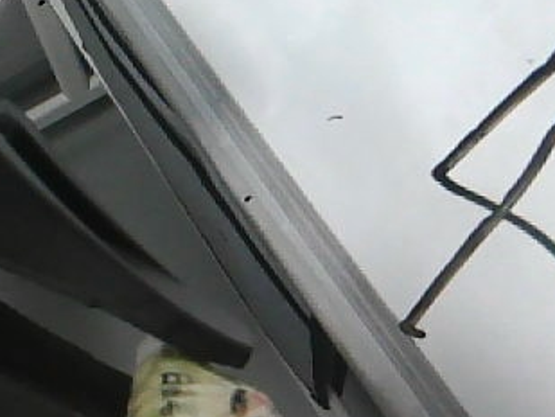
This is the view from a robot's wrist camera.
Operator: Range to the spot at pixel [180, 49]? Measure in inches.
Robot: About 12 inches.
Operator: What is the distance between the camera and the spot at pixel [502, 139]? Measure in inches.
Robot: About 9 inches.
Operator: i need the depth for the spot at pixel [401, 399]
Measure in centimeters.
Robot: About 24 centimeters.
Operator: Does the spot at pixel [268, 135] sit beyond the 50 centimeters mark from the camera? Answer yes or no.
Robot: No.
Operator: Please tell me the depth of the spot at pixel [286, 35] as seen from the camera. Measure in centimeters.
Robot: About 27 centimeters.
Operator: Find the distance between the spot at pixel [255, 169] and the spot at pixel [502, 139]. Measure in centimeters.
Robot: About 8 centimeters.
